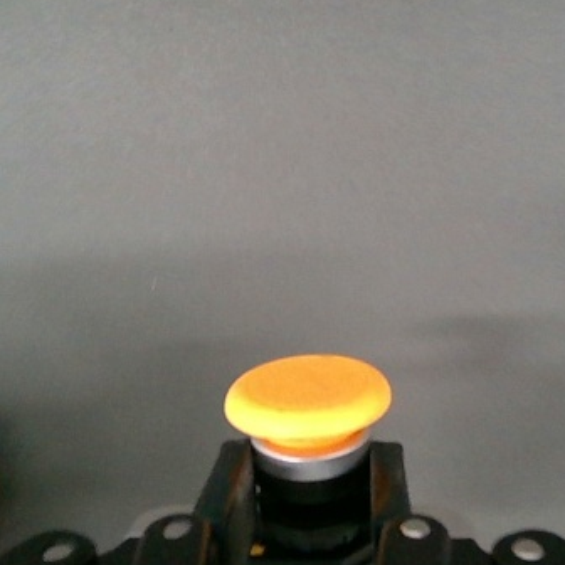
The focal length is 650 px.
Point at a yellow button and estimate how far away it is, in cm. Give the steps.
Position in the image: (305, 404)
Edges: (226, 406), (387, 406)
Size in pixels = 387 - 226 = 161 px
Actual size ≈ 3.8 cm
Distance = focal length × actual size / size in pixels = 650 × 3.8 / 161 = 15.3 cm
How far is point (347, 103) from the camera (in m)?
0.25
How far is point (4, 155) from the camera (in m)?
0.26
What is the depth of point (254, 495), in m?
0.15
